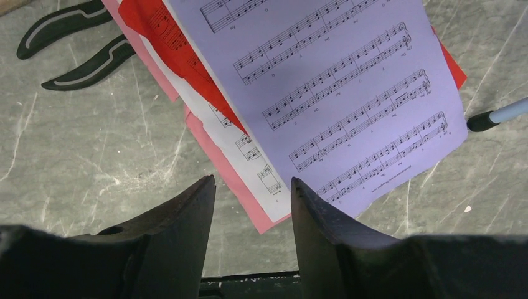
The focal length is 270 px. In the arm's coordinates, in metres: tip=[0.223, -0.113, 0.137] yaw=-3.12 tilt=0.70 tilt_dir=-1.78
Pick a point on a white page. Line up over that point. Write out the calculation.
White page: at (248, 159)
Where the gripper would land: (234, 143)
Gap right in the image ≈ 0.015 m
Gap up in the image ≈ -0.016 m
Image right, in the arm's axes = (cos(yaw), sin(yaw)) = (cos(-3.12), sin(-3.12)) = (-1.000, -0.022)
Image up, in the arm's axes = (-sin(yaw), cos(yaw)) = (0.022, -1.000)
Move = gap right × image right + gap up × image up = 0.015 × (-1.000, -0.022) + (-0.016) × (0.022, -1.000) = (-0.015, 0.016) m
Goal = tip + move = (0.223, -0.113) + (-0.015, 0.016) = (0.208, -0.097) m
Length of the move = √((-0.015)² + 0.016²) = 0.022 m
Lined up already (within 0.02 m)? 0.022 ≥ 0.02, so no
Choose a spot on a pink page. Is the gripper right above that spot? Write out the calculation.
Pink page: at (245, 197)
Where the gripper would land: (234, 143)
Gap right in the image ≈ 0.013 m
Gap up in the image ≈ -0.060 m
Image right, in the arm's axes = (cos(yaw), sin(yaw)) = (cos(-3.12), sin(-3.12)) = (-1.000, -0.022)
Image up, in the arm's axes = (-sin(yaw), cos(yaw)) = (0.022, -1.000)
Move = gap right × image right + gap up × image up = 0.013 × (-1.000, -0.022) + (-0.060) × (0.022, -1.000) = (-0.014, 0.060) m
Goal = tip + move = (0.223, -0.113) + (-0.014, 0.060) = (0.209, -0.053) m
Length of the move = √((-0.014)² + 0.060²) = 0.062 m
Lined up (within 0.02 m)? 0.062 ≥ 0.02, so no
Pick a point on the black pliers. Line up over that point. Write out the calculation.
Black pliers: at (65, 25)
Where the gripper would land: (234, 143)
Gap right in the image ≈ -0.139 m
Gap up in the image ≈ 0.102 m
Image right, in the arm's axes = (cos(yaw), sin(yaw)) = (cos(-3.12), sin(-3.12)) = (-1.000, -0.022)
Image up, in the arm's axes = (-sin(yaw), cos(yaw)) = (0.022, -1.000)
Move = gap right × image right + gap up × image up = -0.139 × (-1.000, -0.022) + 0.102 × (0.022, -1.000) = (0.141, -0.099) m
Goal = tip + move = (0.223, -0.113) + (0.141, -0.099) = (0.364, -0.212) m
Length of the move = √(0.141² + (-0.099)²) = 0.172 m
Lined up already (within 0.02 m)? 0.172 ≥ 0.02, so no
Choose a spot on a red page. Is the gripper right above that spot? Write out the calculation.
Red page: at (149, 19)
Where the gripper would land: (234, 143)
Gap right in the image ≈ -0.069 m
Gap up in the image ≈ 0.108 m
Image right, in the arm's axes = (cos(yaw), sin(yaw)) = (cos(-3.12), sin(-3.12)) = (-1.000, -0.022)
Image up, in the arm's axes = (-sin(yaw), cos(yaw)) = (0.022, -1.000)
Move = gap right × image right + gap up × image up = -0.069 × (-1.000, -0.022) + 0.108 × (0.022, -1.000) = (0.071, -0.106) m
Goal = tip + move = (0.223, -0.113) + (0.071, -0.106) = (0.294, -0.219) m
Length of the move = √(0.071² + (-0.106)²) = 0.128 m
Lined up (within 0.02 m)? 0.128 ≥ 0.02, so no
